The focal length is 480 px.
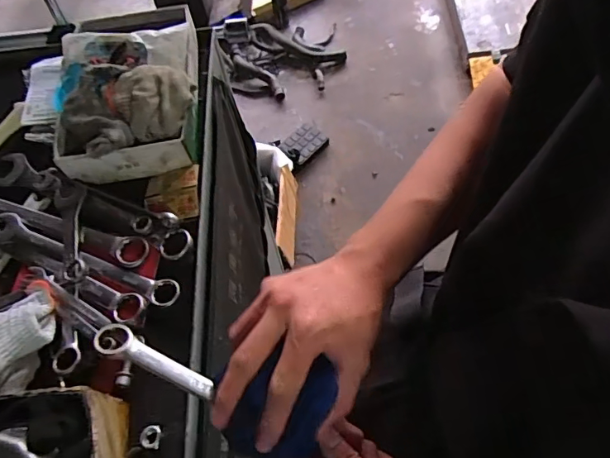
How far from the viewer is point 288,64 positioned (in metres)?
1.976

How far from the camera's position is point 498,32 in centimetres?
178.3

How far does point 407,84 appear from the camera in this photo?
1880 millimetres

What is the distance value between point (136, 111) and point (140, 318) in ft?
0.683

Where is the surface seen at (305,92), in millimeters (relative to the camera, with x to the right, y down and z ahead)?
(2, -538, 1898)

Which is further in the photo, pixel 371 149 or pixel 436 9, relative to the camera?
pixel 436 9

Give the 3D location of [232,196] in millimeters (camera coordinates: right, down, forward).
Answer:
(-89, -40, 595)

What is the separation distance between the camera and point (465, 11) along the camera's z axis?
6.321ft

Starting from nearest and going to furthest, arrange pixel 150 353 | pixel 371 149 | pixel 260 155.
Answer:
1. pixel 150 353
2. pixel 260 155
3. pixel 371 149

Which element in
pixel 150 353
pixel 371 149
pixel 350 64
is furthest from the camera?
pixel 350 64

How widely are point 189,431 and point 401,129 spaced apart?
5.116 ft

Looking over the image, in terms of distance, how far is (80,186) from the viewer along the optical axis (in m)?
0.518

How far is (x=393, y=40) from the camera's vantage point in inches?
78.27

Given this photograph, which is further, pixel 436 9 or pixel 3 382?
pixel 436 9

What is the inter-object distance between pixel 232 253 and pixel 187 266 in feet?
0.249

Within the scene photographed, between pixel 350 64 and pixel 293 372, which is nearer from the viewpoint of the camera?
pixel 293 372

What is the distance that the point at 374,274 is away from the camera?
0.363 meters

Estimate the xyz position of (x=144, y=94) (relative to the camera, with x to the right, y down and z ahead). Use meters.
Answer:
(-0.164, -0.137, 0.491)

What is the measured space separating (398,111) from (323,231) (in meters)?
0.595

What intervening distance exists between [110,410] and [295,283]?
178 mm

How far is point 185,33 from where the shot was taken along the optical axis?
1.873 feet

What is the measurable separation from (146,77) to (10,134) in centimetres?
20.9

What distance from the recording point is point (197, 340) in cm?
44.6
